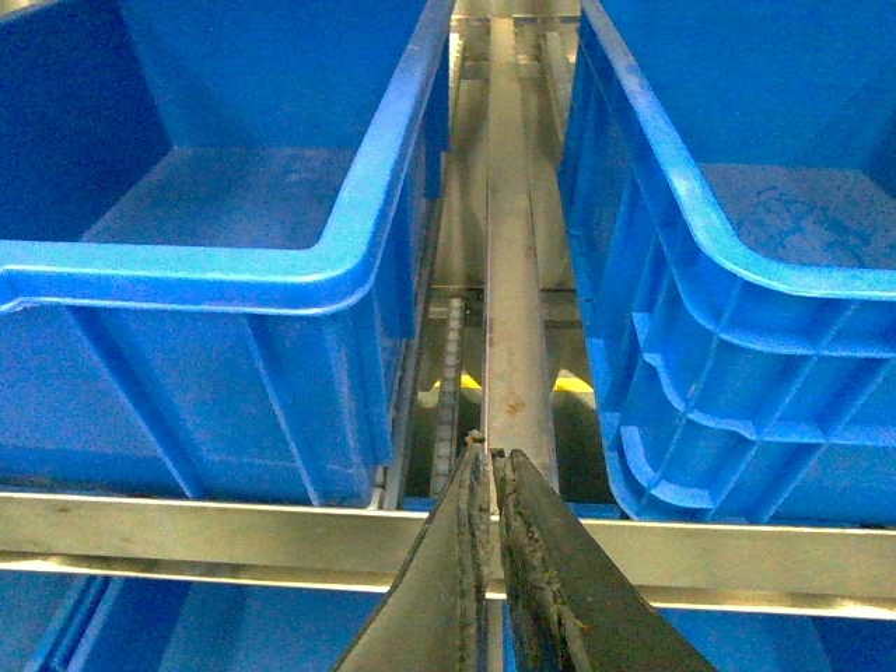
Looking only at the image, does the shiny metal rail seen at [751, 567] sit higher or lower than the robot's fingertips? lower
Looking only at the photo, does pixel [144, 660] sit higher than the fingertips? no
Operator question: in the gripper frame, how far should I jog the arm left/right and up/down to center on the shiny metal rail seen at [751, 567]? 141 mm to the right / 163 mm down
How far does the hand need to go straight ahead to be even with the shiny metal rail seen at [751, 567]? 105 mm
